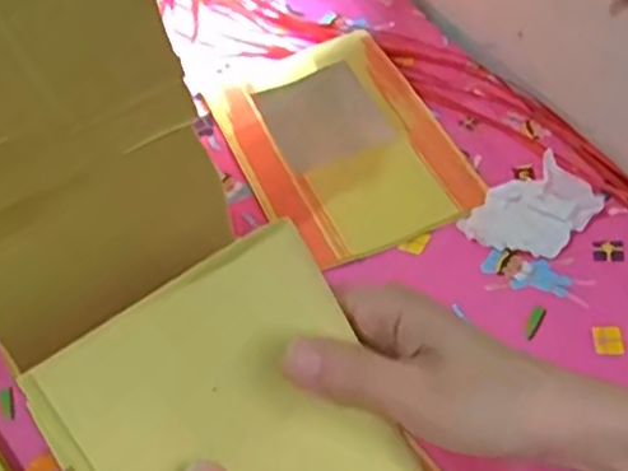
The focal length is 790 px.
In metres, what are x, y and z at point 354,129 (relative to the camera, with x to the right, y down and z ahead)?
(0.033, -0.087, 0.645)

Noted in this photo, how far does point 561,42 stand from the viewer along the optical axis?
0.603 metres

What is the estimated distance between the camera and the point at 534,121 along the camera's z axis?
633mm

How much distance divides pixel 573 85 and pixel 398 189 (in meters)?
0.158

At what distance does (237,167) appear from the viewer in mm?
634

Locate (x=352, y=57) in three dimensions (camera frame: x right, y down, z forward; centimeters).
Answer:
(3.4, -15.7, 69.6)

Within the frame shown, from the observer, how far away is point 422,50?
0.704 m

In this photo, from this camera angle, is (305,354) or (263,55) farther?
(263,55)

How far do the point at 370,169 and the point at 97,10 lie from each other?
11.14 inches

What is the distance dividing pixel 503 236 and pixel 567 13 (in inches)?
6.98

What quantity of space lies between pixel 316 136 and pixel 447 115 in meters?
0.111

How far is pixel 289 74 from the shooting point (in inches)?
27.35

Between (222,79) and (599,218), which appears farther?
(222,79)

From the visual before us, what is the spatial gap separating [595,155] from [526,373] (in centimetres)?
35.3

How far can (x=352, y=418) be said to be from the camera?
29.9 cm

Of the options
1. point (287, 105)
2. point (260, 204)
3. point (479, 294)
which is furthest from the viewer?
point (287, 105)

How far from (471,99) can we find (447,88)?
2.4 centimetres

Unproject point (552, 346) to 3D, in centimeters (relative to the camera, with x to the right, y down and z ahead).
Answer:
(15.5, 7.2, 50.8)

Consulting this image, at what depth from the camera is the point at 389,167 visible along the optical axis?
24.24 inches

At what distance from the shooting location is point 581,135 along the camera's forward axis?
2.014 ft

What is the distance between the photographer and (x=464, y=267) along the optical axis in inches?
21.70

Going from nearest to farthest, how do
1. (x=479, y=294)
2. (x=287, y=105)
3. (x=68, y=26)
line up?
(x=68, y=26), (x=479, y=294), (x=287, y=105)

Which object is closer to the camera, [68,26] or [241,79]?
[68,26]
